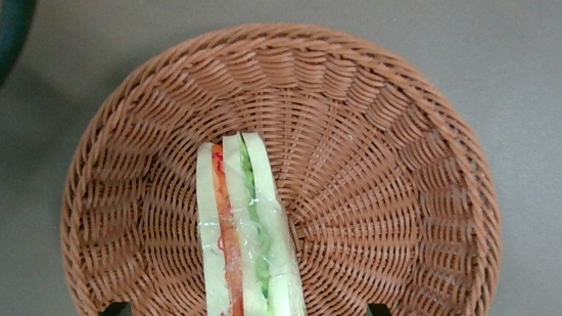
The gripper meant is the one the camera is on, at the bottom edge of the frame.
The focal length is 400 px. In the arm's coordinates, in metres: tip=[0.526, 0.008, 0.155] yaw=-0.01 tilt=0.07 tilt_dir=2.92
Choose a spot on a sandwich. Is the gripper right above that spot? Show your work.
Sandwich: at (246, 257)
Going straight down, the gripper lands at: (266, 258)
Gap right in the picture ~ -0.012 m
Gap up in the picture ~ 0.001 m
Picture right, in the arm's axes = (cos(yaw), sin(yaw)) = (cos(-0.01), sin(-0.01)) = (1.000, -0.010)
Picture up, in the arm's axes = (-sin(yaw), cos(yaw)) = (0.010, 1.000)
Move = gap right * picture right + gap up * picture up = -0.012 * (1.000, -0.010) + 0.001 * (0.010, 1.000) = (-0.012, 0.001) m
Goal = tip + move = (0.526, 0.008) + (-0.012, 0.001) = (0.514, 0.009) m
Distance to move = sqrt((-0.012)**2 + 0.001**2) = 0.012 m
Lined up (within 0.02 m)? 0.012 < 0.02, so yes
